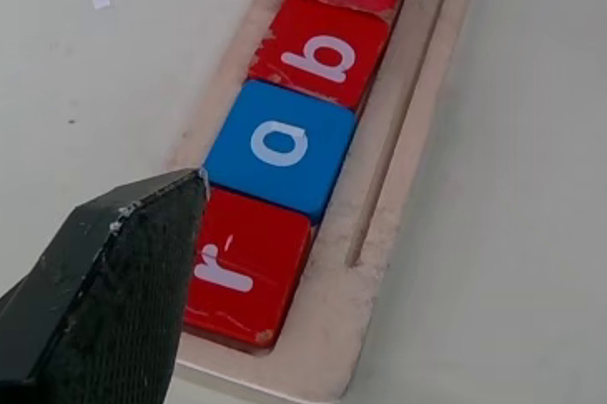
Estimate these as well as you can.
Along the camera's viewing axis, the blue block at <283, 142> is 168 mm out.
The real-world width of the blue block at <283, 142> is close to 32 mm.
